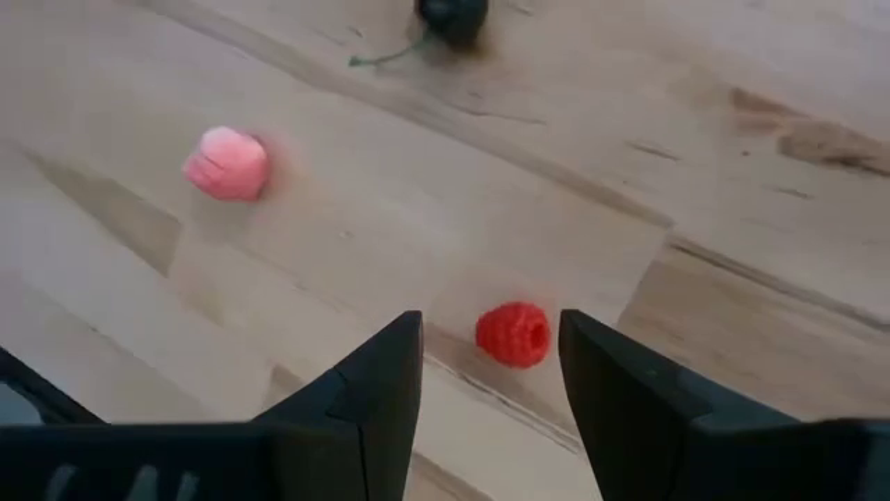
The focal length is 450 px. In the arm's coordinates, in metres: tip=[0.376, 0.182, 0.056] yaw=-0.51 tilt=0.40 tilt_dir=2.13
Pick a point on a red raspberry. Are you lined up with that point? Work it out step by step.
Red raspberry: pixel (513, 334)
Spot straight below the gripper: (542, 276)
Offset right in the image ≈ -0.006 m
Offset up in the image ≈ -0.017 m
Image right, in the arm's axes = (cos(yaw), sin(yaw)) = (cos(-0.51), sin(-0.51)) = (0.873, -0.488)
Image up, in the arm's axes = (-sin(yaw), cos(yaw)) = (0.488, 0.873)
Move = offset right · image right + offset up · image up = -0.006 · (0.873, -0.488) + (-0.017) · (0.488, 0.873) = (-0.014, -0.012) m
New position = tip + move = (0.376, 0.182) + (-0.014, -0.012) = (0.362, 0.170) m
Length of the move = √((-0.014)² + (-0.012)²) = 0.018 m
Lined up (within 0.02 m)? 0.018 < 0.02, so yes
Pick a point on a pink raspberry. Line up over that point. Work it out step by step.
Pink raspberry: pixel (227, 164)
Spot straight below the gripper: (542, 276)
Offset right in the image ≈ -0.120 m
Offset up in the image ≈ 0.041 m
Image right, in the arm's axes = (cos(yaw), sin(yaw)) = (cos(-0.51), sin(-0.51)) = (0.873, -0.488)
Image up, in the arm's axes = (-sin(yaw), cos(yaw)) = (0.488, 0.873)
Move = offset right · image right + offset up · image up = -0.120 · (0.873, -0.488) + 0.041 · (0.488, 0.873) = (-0.085, 0.094) m
New position = tip + move = (0.376, 0.182) + (-0.085, 0.094) = (0.291, 0.276) m
Length of the move = √((-0.085)² + 0.094²) = 0.127 m
Already lined up (within 0.02 m)? 0.127 ≥ 0.02, so no
